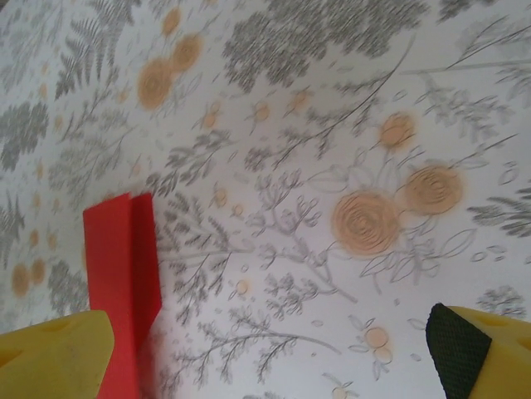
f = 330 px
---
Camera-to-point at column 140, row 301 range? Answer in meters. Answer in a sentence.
That's 0.263 m.
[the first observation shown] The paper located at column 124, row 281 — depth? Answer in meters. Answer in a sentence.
Its depth is about 0.265 m.
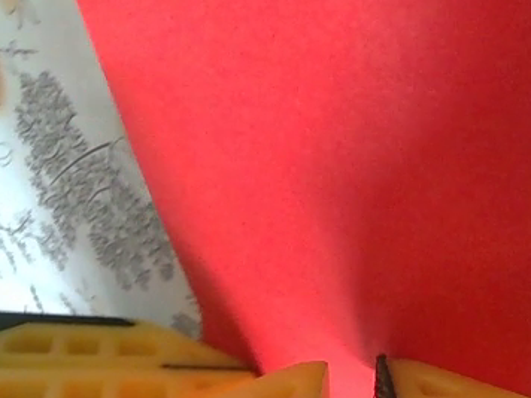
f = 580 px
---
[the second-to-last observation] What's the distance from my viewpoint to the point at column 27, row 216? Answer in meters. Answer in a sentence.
Its depth is about 0.383 m.
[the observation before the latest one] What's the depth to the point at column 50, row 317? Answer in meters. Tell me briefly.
Around 0.344 m.
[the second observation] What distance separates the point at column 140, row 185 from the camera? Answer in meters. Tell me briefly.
Looks like 0.159 m.
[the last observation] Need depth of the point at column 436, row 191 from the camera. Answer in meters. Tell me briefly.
Somewhere near 0.080 m.
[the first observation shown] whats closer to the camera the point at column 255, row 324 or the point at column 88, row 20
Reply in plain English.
The point at column 255, row 324, by the look of it.
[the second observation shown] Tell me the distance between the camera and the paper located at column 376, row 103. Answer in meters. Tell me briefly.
Close to 0.082 m.
